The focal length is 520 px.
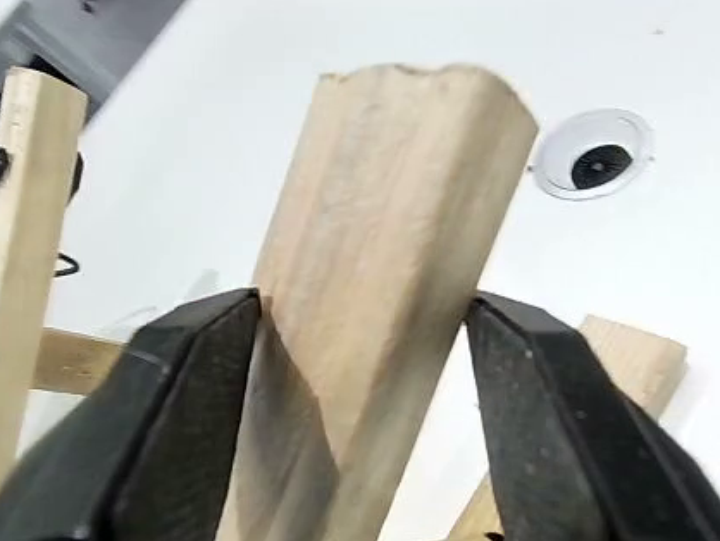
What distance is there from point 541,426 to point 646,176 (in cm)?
23.1

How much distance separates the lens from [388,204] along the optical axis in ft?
0.282

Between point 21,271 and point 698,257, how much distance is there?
289mm

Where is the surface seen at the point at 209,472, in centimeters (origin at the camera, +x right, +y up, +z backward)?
(-2.1, -2.8, -7.3)

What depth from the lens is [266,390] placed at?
9.4 centimetres

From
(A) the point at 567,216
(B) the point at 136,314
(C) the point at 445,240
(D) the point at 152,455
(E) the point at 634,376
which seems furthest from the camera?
(B) the point at 136,314

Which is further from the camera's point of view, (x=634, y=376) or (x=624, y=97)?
(x=624, y=97)

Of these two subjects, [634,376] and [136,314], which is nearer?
[634,376]

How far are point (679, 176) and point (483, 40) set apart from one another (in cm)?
17.6

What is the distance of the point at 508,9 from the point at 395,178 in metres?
0.333

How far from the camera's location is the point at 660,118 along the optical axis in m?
0.262

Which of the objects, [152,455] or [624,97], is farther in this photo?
[624,97]

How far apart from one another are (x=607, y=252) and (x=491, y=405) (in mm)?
192

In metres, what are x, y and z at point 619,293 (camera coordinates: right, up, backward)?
(0.117, -0.010, -0.235)

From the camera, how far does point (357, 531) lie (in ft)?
0.297

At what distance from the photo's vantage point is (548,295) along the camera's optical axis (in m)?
0.252

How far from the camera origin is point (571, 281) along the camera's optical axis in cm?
25.0

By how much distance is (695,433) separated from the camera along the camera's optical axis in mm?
196

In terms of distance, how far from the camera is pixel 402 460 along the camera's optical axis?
93mm

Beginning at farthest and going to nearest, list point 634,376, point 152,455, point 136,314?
point 136,314 → point 634,376 → point 152,455

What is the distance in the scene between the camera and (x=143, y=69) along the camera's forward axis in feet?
2.370

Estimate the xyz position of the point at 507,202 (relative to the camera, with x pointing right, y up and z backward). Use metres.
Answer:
(0.026, 0.012, -0.091)
